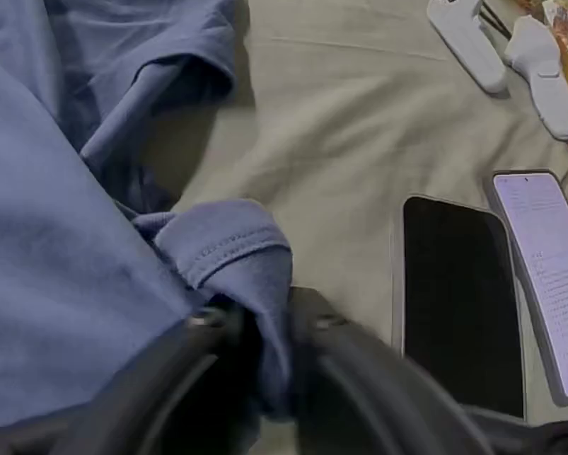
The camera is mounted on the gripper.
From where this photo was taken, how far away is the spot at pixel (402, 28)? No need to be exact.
Estimated at 31 cm.
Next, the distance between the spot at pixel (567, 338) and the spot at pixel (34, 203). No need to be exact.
~30 cm
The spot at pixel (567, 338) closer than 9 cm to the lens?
No
